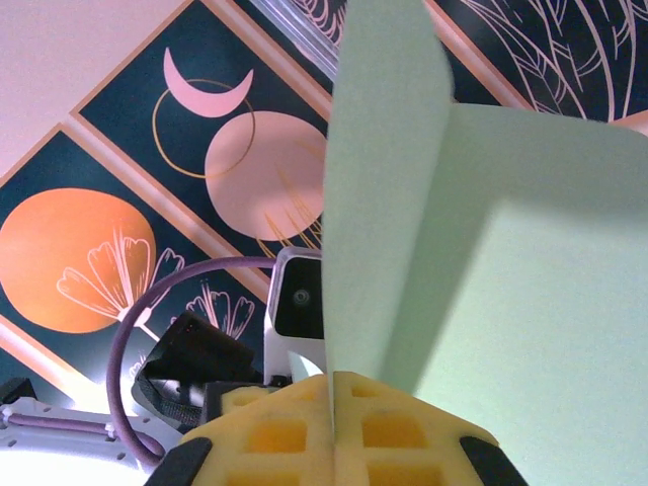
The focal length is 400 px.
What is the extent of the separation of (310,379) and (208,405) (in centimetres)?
8.6

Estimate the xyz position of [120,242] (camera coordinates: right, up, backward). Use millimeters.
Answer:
(-355, 8, -698)

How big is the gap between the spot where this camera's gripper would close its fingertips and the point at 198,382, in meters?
0.181

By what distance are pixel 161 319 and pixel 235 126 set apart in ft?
1.258

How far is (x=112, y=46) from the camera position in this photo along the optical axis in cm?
68.5

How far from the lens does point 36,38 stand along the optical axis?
66.4cm

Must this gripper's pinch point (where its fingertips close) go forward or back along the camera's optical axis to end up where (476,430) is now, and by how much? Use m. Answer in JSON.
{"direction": "back", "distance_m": 0.029}

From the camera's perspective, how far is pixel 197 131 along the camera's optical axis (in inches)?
28.68

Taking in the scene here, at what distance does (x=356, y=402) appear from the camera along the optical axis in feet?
0.244

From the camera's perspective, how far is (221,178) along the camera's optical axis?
75.6 cm

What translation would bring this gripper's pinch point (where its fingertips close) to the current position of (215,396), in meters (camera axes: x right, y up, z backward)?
(-0.046, -0.026, -0.068)

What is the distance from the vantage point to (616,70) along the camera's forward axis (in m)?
0.429

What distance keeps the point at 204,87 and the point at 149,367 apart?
613mm

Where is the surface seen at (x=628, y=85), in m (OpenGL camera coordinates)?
(0.332, 0.176, -0.432)

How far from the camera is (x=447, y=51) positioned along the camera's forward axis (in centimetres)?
58.5

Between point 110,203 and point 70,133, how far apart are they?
134 mm

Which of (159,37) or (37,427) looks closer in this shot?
(37,427)

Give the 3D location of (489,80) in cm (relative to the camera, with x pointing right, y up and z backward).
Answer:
(23.8, 23.9, -57.0)

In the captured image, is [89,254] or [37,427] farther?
[89,254]

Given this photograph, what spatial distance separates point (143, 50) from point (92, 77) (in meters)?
0.098

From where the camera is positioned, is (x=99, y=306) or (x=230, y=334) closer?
(x=99, y=306)

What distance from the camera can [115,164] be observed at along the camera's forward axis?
0.695 meters

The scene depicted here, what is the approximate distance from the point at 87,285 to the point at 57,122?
0.282m

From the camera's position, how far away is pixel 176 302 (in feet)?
2.414

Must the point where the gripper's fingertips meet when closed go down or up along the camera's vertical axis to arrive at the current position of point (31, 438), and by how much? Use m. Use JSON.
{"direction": "down", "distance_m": 0.113}
